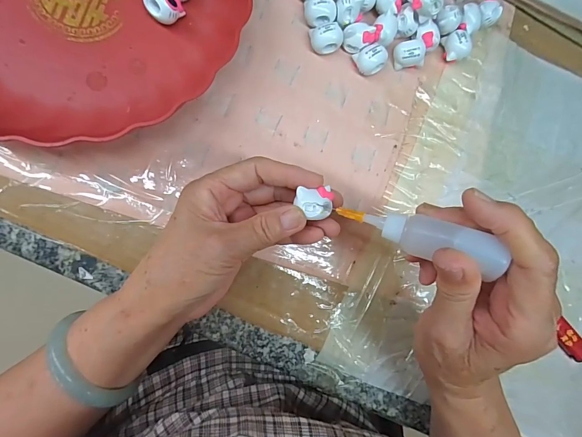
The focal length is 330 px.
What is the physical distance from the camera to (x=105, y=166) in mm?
239

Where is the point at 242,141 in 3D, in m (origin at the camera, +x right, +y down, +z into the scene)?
(-0.038, -0.061, 0.260)

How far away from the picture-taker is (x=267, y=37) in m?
0.271

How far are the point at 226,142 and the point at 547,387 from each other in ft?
1.207

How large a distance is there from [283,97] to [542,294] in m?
0.218

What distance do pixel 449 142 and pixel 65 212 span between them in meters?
0.319

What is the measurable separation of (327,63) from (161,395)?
32.0 centimetres

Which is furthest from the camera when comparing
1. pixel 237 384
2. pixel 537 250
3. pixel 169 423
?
pixel 237 384

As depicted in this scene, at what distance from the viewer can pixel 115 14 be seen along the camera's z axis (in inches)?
9.72

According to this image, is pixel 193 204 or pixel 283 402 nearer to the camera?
pixel 193 204

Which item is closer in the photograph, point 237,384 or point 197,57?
point 197,57

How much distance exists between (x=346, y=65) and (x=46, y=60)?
23.0cm

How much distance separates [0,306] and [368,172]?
156.5cm

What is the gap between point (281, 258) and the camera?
263mm

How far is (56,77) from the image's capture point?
237 mm

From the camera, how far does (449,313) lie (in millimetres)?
174

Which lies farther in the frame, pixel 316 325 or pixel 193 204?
pixel 316 325

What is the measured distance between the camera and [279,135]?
267 mm

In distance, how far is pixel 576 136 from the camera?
325 mm

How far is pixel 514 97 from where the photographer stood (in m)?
0.315

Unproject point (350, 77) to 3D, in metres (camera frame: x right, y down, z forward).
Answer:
(0.051, -0.121, 0.282)

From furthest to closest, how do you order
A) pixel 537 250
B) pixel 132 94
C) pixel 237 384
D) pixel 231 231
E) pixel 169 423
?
pixel 237 384
pixel 132 94
pixel 169 423
pixel 231 231
pixel 537 250

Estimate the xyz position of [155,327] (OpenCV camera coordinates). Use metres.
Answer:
(-0.081, 0.065, 0.195)
